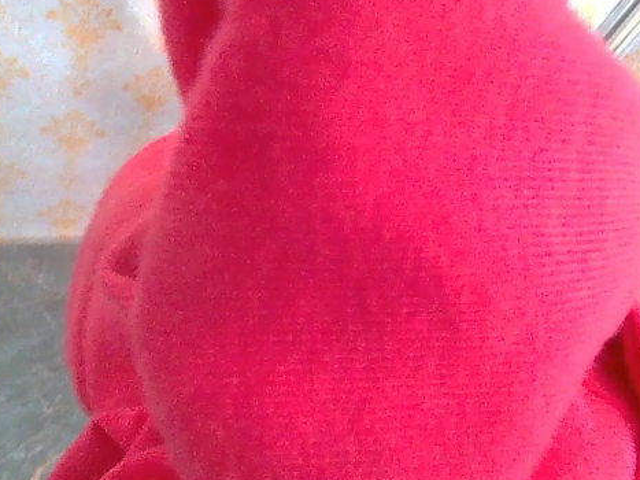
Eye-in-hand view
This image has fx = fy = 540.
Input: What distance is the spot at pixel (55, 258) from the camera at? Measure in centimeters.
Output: 64.1 centimeters.
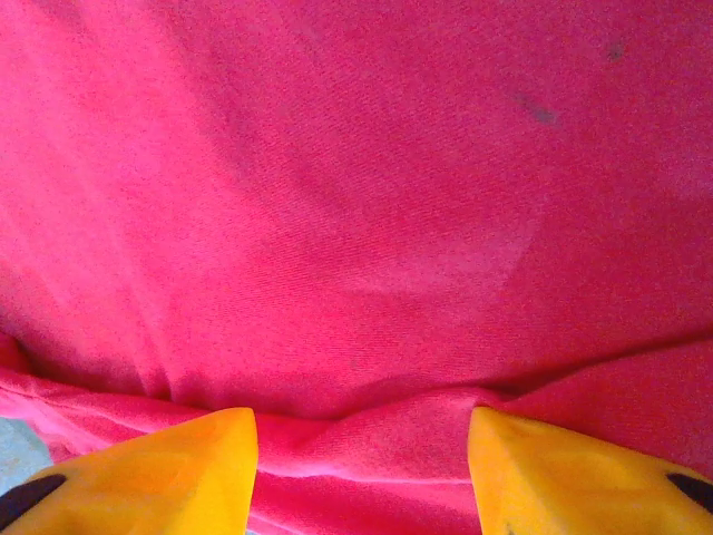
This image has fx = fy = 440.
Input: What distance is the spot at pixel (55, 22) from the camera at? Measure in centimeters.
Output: 10.0 centimeters.
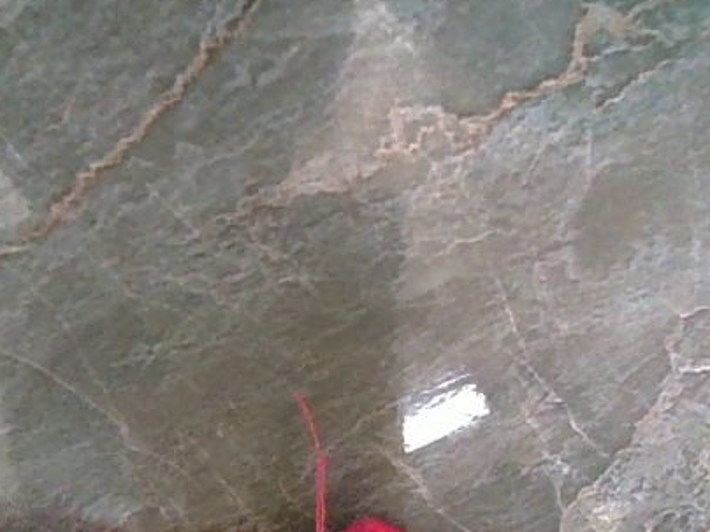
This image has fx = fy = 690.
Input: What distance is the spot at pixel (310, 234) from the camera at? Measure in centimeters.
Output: 7.9 centimeters.
